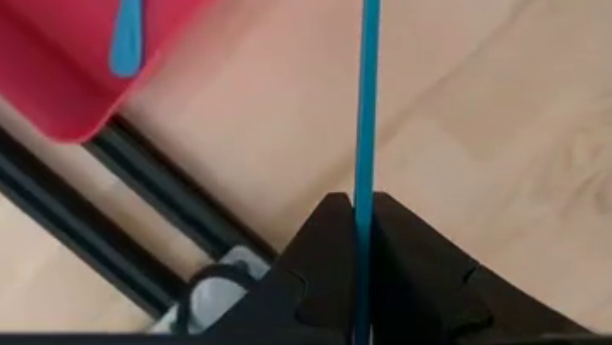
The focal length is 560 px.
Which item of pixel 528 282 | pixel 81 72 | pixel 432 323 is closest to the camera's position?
pixel 432 323

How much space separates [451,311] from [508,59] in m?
0.25

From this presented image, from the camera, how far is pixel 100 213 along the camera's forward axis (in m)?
0.33

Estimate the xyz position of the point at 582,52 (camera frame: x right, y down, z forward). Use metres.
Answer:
(0.142, -0.062, 0.282)

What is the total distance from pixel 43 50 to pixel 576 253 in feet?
1.04

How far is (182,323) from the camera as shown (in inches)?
12.53

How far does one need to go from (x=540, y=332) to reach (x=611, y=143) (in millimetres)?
278

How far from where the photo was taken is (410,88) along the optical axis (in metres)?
0.29

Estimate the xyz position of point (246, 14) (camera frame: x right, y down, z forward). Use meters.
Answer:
(-0.032, -0.083, 0.286)

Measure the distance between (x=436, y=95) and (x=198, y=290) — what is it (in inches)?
6.60

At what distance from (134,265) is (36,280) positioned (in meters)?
0.07

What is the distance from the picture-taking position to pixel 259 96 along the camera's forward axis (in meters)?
0.30

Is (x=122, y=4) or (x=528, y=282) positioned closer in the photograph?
(x=122, y=4)

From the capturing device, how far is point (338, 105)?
30.0 cm

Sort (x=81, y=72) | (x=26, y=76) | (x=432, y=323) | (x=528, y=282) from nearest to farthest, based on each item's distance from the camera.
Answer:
1. (x=432, y=323)
2. (x=26, y=76)
3. (x=81, y=72)
4. (x=528, y=282)

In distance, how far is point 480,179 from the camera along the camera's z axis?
30.9 cm

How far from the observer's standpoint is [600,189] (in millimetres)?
306

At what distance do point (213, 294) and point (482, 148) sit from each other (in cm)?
16.7

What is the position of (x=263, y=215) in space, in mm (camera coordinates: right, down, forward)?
(-25, 24, 325)

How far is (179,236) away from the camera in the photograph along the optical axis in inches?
12.98

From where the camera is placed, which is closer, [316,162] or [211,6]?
[211,6]

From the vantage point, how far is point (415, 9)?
11.02 inches
